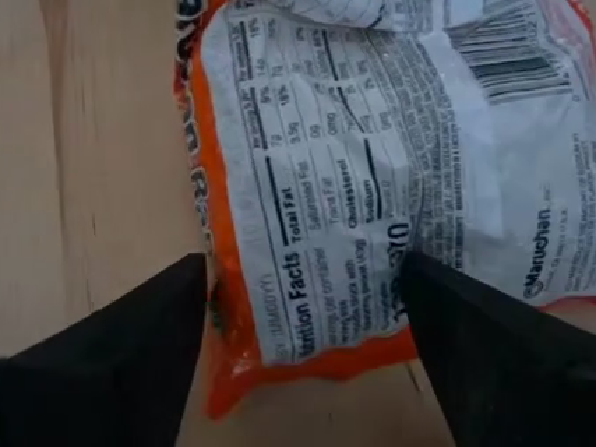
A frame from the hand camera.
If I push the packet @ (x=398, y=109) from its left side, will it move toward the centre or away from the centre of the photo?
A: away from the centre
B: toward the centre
A

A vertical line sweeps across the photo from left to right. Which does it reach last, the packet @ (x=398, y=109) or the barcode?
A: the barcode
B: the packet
A

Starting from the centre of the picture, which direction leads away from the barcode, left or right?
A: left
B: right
A

